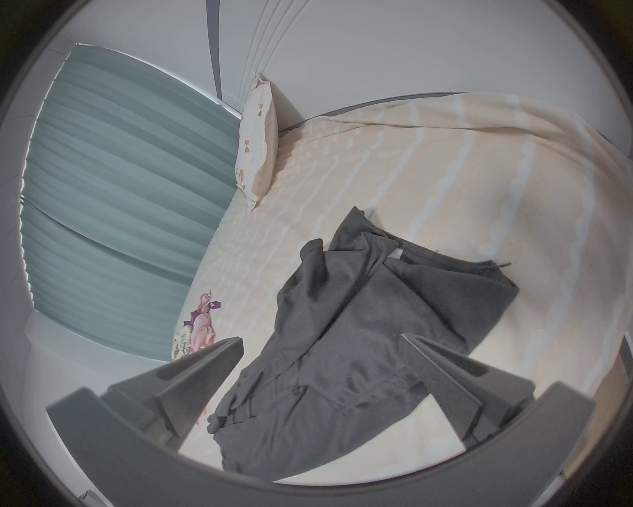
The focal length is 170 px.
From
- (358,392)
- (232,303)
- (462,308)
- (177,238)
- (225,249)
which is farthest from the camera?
(177,238)

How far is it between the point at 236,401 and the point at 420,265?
0.379 metres

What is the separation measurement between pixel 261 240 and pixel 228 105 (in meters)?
1.024

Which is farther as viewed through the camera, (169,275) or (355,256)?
(169,275)

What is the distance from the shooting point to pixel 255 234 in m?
0.474

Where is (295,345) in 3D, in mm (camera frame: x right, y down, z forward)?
(-25, 111, 192)

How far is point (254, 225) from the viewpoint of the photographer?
1.674ft

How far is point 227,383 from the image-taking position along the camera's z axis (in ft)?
1.059

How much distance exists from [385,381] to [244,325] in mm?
325

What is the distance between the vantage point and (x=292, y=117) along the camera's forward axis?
0.536m

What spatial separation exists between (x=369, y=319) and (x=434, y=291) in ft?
0.210

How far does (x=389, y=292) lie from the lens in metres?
0.149

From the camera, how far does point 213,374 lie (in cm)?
6.1

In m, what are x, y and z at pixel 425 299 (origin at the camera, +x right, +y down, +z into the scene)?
(0.092, 0.038, 0.126)

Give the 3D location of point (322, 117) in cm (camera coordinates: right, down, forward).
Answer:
(2.0, -38.4, 40.2)

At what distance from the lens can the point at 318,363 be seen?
0.163 m

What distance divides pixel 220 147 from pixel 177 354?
1454 millimetres

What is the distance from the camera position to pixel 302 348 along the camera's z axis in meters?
0.185

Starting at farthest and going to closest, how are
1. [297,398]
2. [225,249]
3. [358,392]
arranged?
[225,249] → [297,398] → [358,392]

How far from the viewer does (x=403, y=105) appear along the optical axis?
0.674 ft

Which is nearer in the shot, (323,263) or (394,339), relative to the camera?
(394,339)

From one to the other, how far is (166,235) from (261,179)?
1.374 m

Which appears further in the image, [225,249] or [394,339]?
[225,249]
